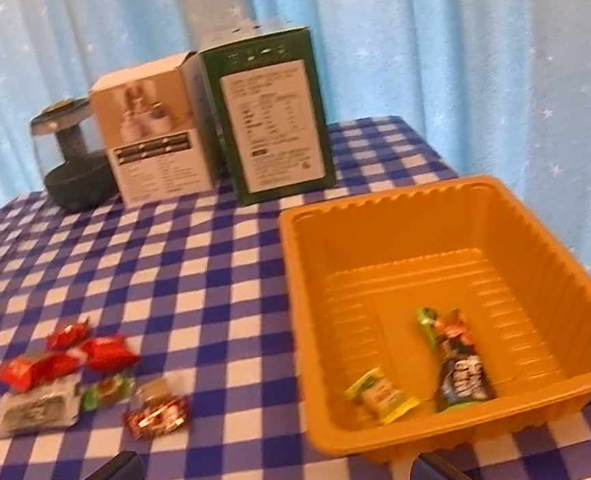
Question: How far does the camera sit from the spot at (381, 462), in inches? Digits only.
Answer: 11.9

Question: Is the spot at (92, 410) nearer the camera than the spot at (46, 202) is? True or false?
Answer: True

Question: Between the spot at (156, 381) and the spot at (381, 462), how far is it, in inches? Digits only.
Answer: 7.5

